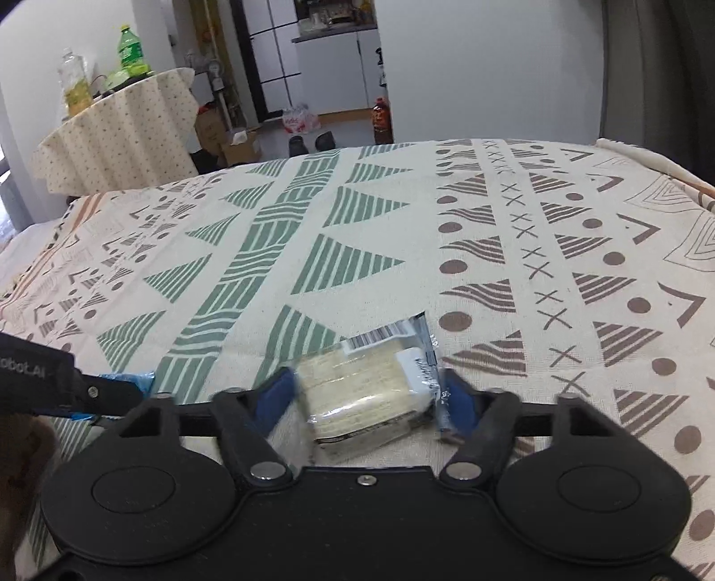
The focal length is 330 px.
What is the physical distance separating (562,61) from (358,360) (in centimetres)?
146.0

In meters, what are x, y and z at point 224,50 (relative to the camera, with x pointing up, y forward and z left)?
(2.389, 2.409, 1.401)

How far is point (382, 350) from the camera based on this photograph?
5.50 inches

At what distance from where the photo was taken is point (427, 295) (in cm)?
20.4

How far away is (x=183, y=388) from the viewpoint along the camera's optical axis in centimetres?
17.3

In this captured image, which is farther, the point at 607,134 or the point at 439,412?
the point at 607,134

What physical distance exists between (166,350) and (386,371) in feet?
0.532

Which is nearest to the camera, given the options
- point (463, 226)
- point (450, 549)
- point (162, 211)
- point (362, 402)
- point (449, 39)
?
point (450, 549)

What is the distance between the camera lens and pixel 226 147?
1.818m

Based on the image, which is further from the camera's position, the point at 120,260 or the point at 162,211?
the point at 162,211

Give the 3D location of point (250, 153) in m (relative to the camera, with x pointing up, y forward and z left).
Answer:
(0.864, 1.843, 0.721)

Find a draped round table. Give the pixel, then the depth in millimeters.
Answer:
[116, 134], 618 millimeters

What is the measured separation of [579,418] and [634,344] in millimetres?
117

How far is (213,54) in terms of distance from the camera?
2.358 meters

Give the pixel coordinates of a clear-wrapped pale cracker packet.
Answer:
(371, 393)

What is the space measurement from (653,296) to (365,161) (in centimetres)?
34.8

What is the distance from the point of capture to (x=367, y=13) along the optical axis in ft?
6.807

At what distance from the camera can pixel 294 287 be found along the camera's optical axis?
229 mm

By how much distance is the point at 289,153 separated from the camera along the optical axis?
1.976m
